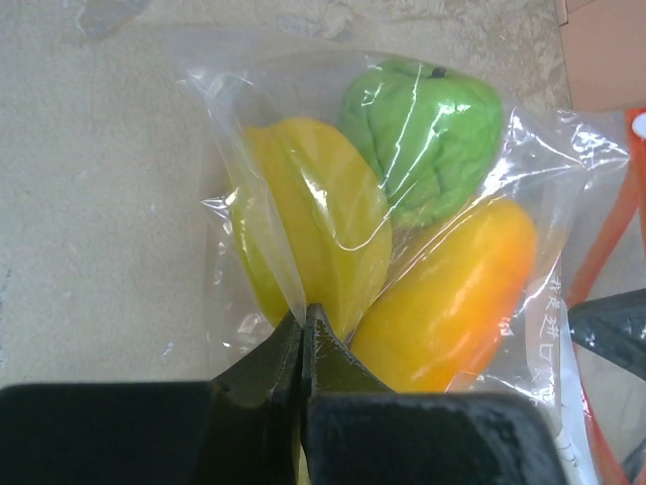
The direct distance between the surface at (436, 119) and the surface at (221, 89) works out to 9.1 cm.
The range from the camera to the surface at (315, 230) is 13.5 cm.
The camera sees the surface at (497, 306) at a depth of 16.7 cm.
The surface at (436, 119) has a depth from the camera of 14.9 cm.
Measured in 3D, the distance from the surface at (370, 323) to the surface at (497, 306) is 5.7 cm.
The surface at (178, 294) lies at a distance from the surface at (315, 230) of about 7.1 cm.
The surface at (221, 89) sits 16.7 cm from the camera.
